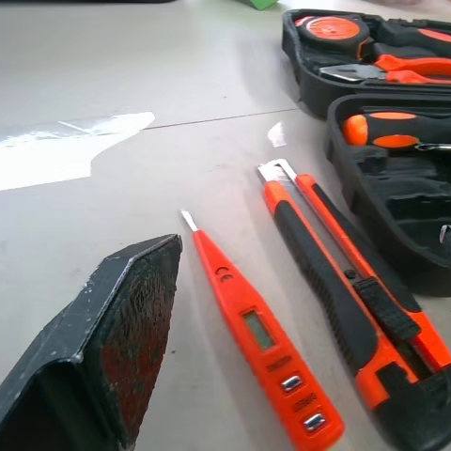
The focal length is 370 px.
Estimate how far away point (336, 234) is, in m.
0.166
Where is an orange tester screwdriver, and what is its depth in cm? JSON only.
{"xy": [312, 422], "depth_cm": 11.5}
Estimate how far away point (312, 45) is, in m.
0.286
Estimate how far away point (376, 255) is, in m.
0.159
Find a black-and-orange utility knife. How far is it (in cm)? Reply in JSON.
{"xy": [397, 357], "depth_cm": 12.9}
